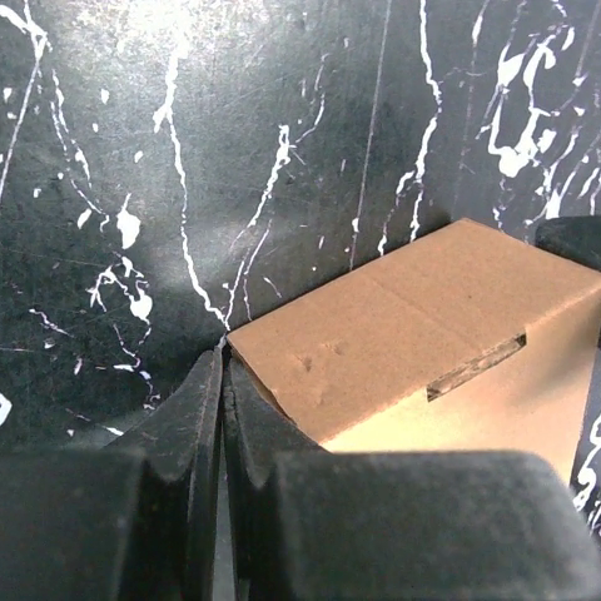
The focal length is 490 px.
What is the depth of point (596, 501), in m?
0.340
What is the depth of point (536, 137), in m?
0.164
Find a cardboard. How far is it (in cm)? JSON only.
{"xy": [456, 343], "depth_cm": 11.9}
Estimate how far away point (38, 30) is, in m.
0.097
